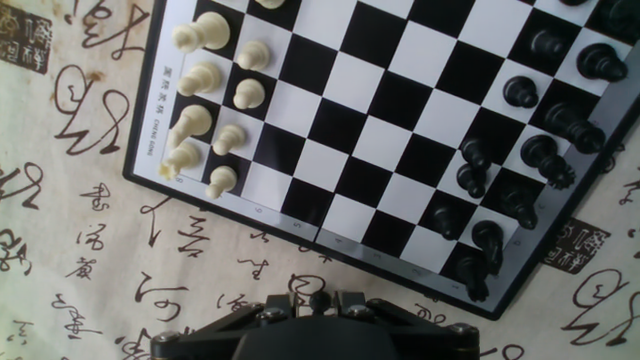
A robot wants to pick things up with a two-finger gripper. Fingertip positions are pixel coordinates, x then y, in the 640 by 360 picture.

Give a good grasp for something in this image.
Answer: [[480, 169], [636, 102]]

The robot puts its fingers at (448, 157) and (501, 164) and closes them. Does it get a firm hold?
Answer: Yes

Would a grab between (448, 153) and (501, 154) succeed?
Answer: Yes

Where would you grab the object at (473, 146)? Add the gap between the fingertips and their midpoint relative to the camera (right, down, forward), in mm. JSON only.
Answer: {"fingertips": [[461, 212], [485, 112]], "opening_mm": 51, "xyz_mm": [70, -5, 211]}

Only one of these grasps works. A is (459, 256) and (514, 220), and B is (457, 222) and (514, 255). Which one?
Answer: B

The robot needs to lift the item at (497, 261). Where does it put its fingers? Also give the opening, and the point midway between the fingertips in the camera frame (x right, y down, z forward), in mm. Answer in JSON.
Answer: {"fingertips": [[460, 221], [511, 256]], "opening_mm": 32, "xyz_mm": [80, 31, 223]}

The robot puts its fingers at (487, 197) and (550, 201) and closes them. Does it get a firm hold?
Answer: Yes

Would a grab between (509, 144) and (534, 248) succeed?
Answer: No

